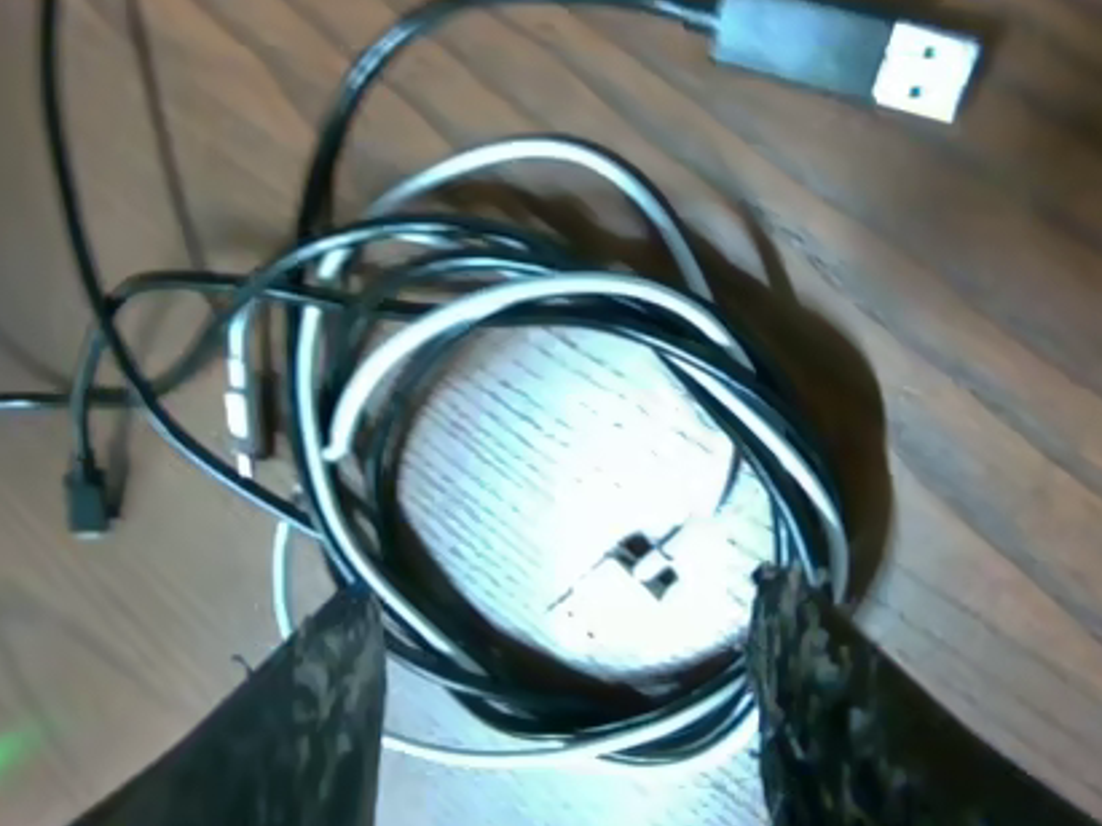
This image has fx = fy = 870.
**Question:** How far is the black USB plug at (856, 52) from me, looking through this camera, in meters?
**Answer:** 0.134 meters, roughly.

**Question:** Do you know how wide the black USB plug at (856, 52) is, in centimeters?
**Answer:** Somewhere near 1.2 centimeters.

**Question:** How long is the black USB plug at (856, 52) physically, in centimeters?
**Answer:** around 4.0 centimeters

